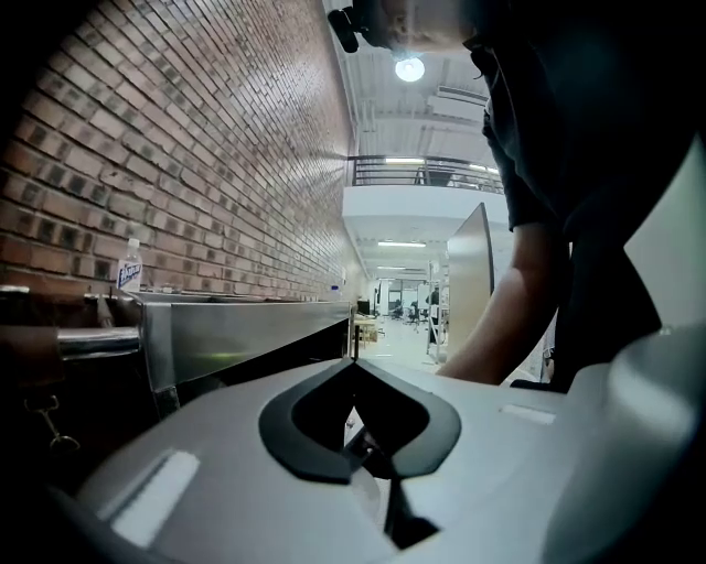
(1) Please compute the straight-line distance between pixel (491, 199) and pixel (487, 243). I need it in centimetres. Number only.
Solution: 255
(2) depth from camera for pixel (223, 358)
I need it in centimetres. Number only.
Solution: 15
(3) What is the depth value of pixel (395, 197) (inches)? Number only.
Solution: 107
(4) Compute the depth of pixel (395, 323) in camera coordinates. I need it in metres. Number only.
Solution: 4.74
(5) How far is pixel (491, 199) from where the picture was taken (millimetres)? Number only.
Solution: 2437
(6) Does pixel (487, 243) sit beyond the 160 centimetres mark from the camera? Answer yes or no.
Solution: no
